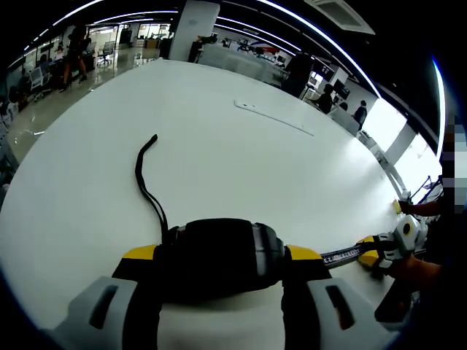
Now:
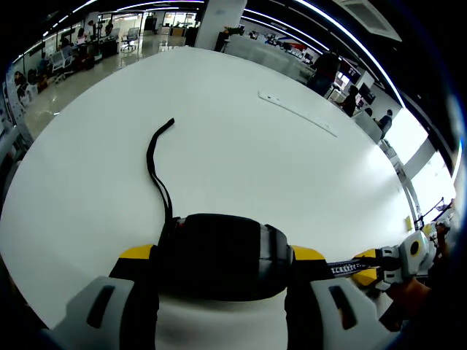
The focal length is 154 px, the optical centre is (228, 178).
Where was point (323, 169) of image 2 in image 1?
[304, 168]
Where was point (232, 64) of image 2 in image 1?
[207, 74]
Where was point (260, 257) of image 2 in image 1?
[255, 250]
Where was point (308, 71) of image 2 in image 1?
[281, 73]
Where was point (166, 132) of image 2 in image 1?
[150, 149]
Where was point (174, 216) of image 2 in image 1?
[169, 228]
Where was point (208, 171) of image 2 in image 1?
[195, 183]
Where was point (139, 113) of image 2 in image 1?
[122, 130]
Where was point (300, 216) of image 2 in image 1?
[287, 215]
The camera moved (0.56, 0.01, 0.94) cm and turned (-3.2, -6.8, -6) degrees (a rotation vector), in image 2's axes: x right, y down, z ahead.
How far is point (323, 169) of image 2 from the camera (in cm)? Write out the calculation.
Same point in image 1: (304, 168)
Lens distortion: too large to triangulate
Depth ≈ 26.6 cm
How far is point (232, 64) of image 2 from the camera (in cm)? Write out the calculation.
Same point in image 1: (207, 74)
Lens distortion: too large to triangulate
Depth ≈ 53.6 cm
